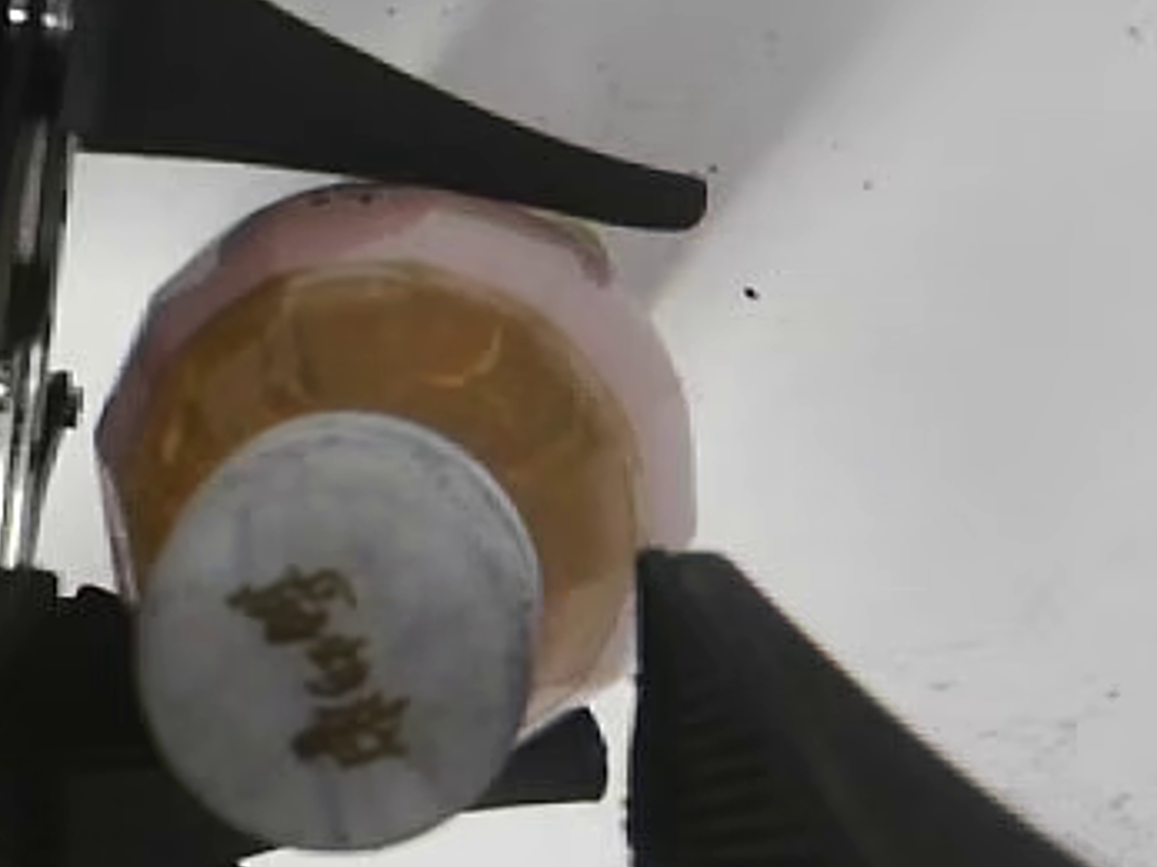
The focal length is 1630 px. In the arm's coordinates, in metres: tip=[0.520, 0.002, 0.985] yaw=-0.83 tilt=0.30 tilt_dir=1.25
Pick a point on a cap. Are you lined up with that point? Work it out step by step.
Cap: at (331, 635)
Going straight down, the gripper lands at: (348, 685)
Error right in the image ≈ 0.000 m
Error up in the image ≈ 0.006 m
Image right, in the arm's axes = (cos(yaw), sin(yaw)) = (cos(-0.83), sin(-0.83)) = (0.675, -0.738)
Image up, in the arm's axes = (-sin(yaw), cos(yaw)) = (0.738, 0.675)
Move = error right × image right + error up × image up = 0.000 × (0.675, -0.738) + 0.006 × (0.738, 0.675) = (0.004, 0.004) m
Goal = tip + move = (0.520, 0.002) + (0.004, 0.004) = (0.524, 0.006) m
Length of the move = √(0.004² + 0.004²) = 0.006 m
Lined up (within 0.02 m)? 0.006 < 0.02, so yes
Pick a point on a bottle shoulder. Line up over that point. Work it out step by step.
Bottle shoulder: at (425, 355)
Going straight down, the gripper lands at: (348, 685)
Error right in the image ≈ 0.003 m
Error up in the image ≈ 0.019 m
Image right, in the arm's axes = (cos(yaw), sin(yaw)) = (cos(-0.83), sin(-0.83)) = (0.675, -0.738)
Image up, in the arm's axes = (-sin(yaw), cos(yaw)) = (0.738, 0.675)
Move = error right × image right + error up × image up = 0.003 × (0.675, -0.738) + 0.019 × (0.738, 0.675) = (0.016, 0.011) m
Goal = tip + move = (0.520, 0.002) + (0.016, 0.011) = (0.536, 0.013) m
Length of the move = √(0.016² + 0.011²) = 0.019 m
Lined up already (within 0.02 m)? 0.019 < 0.02, so yes
